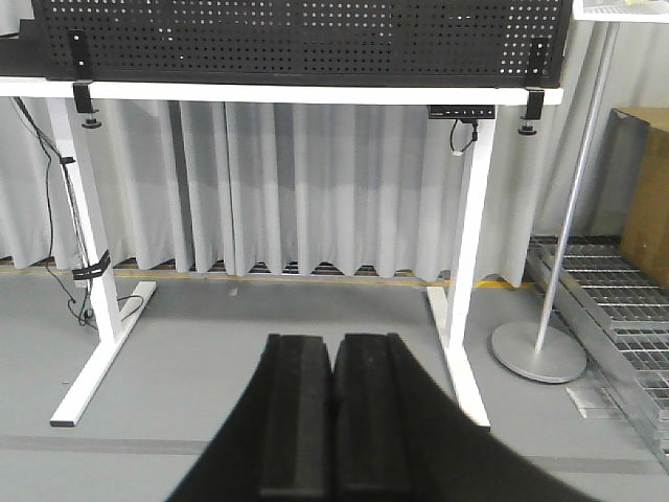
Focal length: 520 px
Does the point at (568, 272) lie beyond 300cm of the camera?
No.
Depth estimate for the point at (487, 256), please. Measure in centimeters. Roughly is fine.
Approx. 198cm.
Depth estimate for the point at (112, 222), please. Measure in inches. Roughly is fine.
Approx. 77in.
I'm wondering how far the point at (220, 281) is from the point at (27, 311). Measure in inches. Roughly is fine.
Approx. 25in.
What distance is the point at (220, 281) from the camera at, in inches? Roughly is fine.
Approx. 78in.
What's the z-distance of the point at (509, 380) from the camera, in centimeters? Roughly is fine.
Approx. 151cm.
